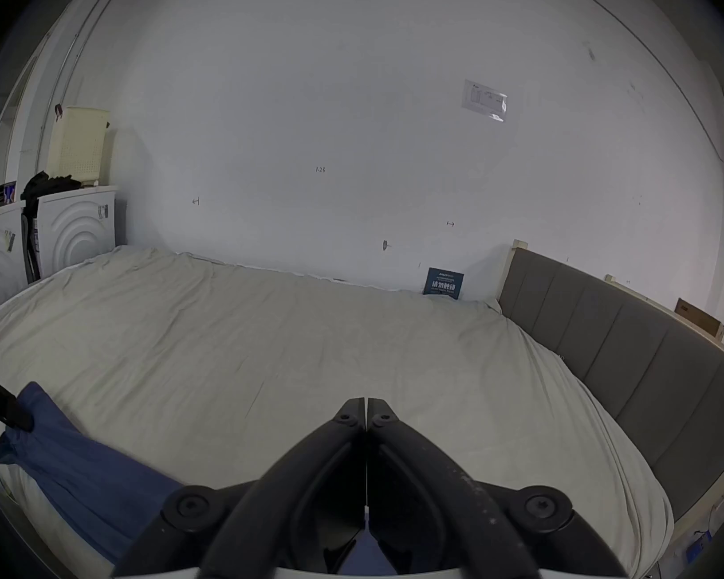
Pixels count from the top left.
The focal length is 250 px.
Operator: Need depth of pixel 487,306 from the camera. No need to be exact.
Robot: 1.05 metres
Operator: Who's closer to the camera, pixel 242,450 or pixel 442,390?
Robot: pixel 242,450
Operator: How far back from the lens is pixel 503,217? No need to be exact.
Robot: 1.03 metres
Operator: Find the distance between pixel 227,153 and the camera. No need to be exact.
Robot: 0.97 metres
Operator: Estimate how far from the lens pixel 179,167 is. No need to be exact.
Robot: 0.99 metres
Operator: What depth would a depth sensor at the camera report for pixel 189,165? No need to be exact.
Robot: 0.99 metres
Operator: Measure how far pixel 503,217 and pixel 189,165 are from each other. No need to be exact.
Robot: 1.57 metres
